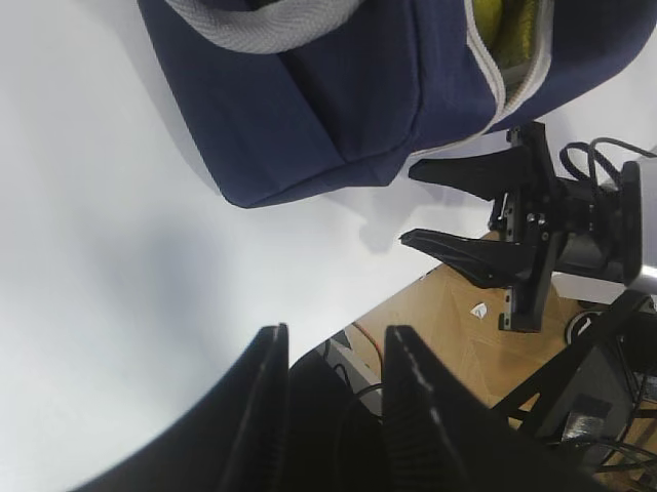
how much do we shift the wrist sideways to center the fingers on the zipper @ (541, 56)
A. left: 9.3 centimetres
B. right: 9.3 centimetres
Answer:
B
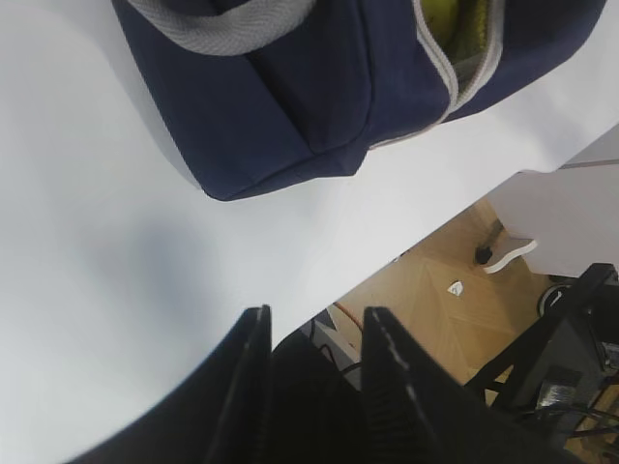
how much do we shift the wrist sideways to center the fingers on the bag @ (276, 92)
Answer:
Left: 1.8 centimetres.
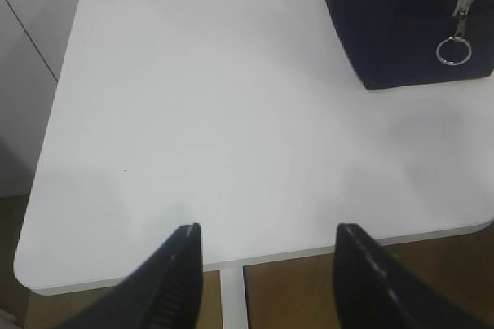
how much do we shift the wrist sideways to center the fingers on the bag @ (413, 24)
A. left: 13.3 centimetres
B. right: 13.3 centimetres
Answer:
B
